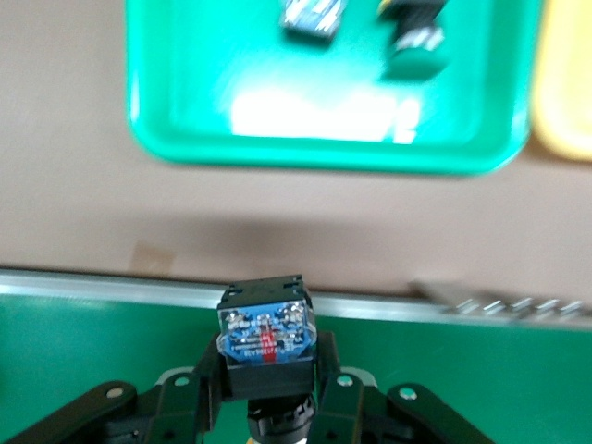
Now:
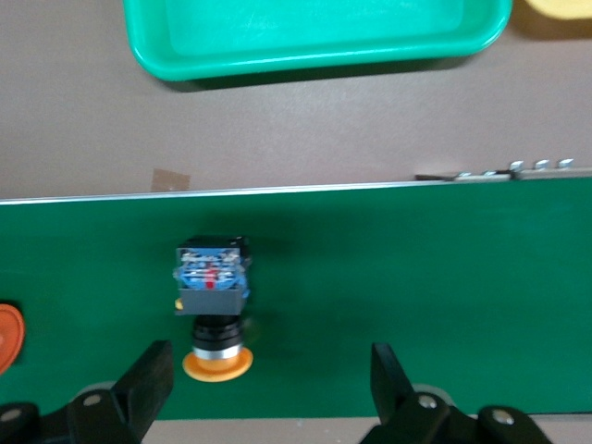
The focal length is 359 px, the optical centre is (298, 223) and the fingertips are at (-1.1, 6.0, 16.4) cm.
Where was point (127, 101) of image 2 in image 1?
[114, 169]
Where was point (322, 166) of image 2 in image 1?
[318, 262]
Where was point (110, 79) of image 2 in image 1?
[99, 143]
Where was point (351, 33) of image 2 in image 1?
[364, 132]
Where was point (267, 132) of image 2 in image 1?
[263, 220]
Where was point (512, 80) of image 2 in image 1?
[518, 199]
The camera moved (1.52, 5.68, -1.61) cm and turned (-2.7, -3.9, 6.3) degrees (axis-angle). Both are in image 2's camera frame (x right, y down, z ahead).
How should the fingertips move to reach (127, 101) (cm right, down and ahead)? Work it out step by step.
In image 1: (114, 169)
Lens distortion: small
Corrected for the turn = (114, 169) rotated by (2.7, 3.9, -6.3) degrees = (137, 172)
Disparity in y = 172 - 101 = 71 px
Pixels from centre = 172 - 223 = -51 px
Depth = (focal length × move down - pixels from centre × move ahead) / disparity = (359 × 5.68 - (-51) × (-1.61)) / 71 = (2039.12 - 82.11) / 71 = 1957.01 / 71 = 27.6 cm
Right of the camera ≈ -13.3 cm
Down from the camera ≈ -9.5 cm
From the fingertips = (right, down, depth) - fingertips = (-13.3, -9.5, 27.6) - (-1.1, 6.0, 16.4) = (-12.2, -15.5, 11.2) cm
If I closed now, would that point be between the fingertips? no
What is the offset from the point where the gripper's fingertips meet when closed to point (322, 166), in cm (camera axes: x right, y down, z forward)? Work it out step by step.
In image 1: (318, 262)
Lens distortion: small
Corrected for the turn = (318, 262) rotated by (2.7, 3.9, -6.3) degrees = (346, 241)
Disparity in y = 241 - 166 = 75 px
Pixels from centre = 241 - 223 = 18 px
Depth = (focal length × move down - pixels from centre × move ahead) / disparity = (359 × 5.68 - 18 × (-1.61)) / 75 = (2039.12 - (-28.98)) / 75 = 2068.1 / 75 = 27.6 cm
Right of the camera = (x - centre x) × depth / focal length = (322 - 298) × 27.6 / 359 = 1.8 cm
Down from the camera = (y - centre y) × depth / focal length = (166 - 223) × 27.6 / 359 = -4.4 cm
From the fingertips = (right, down, depth) - fingertips = (1.8, -4.4, 27.6) - (-1.1, 6.0, 16.4) = (2.9, -10.4, 11.2) cm
If I closed now, would that point be between the fingertips? no
